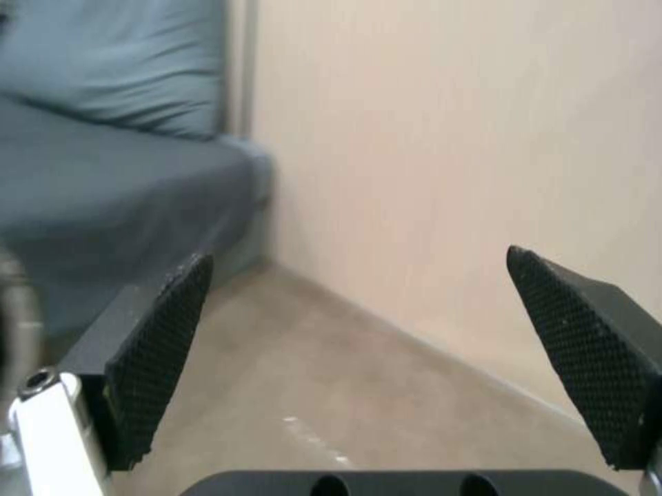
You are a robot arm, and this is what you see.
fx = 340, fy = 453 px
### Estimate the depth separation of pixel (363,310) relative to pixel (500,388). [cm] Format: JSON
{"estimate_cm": 16.1}

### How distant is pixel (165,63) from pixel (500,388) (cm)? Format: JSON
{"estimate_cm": 113.8}

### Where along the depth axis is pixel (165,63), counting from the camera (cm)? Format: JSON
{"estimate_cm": 93.3}

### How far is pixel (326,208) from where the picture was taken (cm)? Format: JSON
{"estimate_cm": 103.9}

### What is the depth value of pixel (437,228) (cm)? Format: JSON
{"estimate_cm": 88.3}

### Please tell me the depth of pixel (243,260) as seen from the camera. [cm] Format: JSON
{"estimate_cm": 108.4}

